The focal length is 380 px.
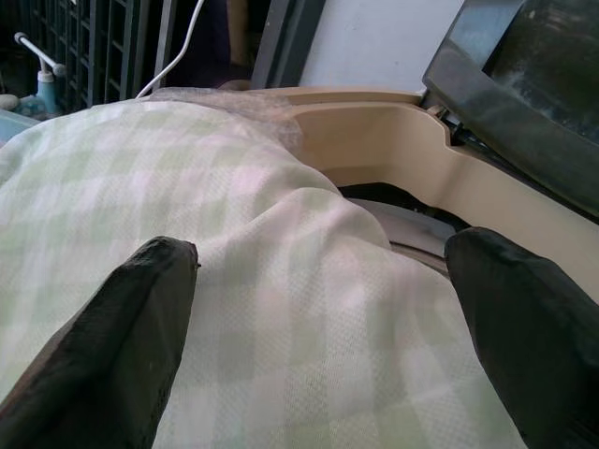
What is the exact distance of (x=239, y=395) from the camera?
10.5cm

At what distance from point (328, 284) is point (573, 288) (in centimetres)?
6.5

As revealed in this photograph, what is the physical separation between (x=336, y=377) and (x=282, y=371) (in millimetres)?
15

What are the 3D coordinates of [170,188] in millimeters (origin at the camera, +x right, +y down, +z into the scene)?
(-52, -12, 158)

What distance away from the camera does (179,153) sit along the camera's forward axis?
0.178 metres

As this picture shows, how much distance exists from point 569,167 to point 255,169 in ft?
1.119

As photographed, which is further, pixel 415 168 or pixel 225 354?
pixel 415 168

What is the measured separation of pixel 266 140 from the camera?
20.1 centimetres

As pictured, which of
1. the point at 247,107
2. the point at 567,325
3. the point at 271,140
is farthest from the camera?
the point at 247,107

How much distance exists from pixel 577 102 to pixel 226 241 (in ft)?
1.294

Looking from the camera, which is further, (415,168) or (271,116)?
(415,168)

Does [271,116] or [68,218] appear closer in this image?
[68,218]

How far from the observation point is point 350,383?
10.3cm

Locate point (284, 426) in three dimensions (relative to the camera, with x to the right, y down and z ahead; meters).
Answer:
(-0.003, 0.055, 0.099)

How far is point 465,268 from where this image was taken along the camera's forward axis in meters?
0.095

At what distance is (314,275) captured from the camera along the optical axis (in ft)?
0.396

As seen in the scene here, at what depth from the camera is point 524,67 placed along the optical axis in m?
0.389

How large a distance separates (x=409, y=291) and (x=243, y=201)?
67 millimetres

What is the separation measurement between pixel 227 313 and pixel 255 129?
0.128 meters

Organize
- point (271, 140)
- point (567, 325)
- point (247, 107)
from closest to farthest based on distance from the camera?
point (567, 325) → point (271, 140) → point (247, 107)

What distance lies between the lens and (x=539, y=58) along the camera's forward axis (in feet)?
1.250

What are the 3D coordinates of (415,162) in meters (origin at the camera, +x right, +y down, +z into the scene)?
(0.139, -0.065, 0.445)

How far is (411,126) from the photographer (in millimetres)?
437
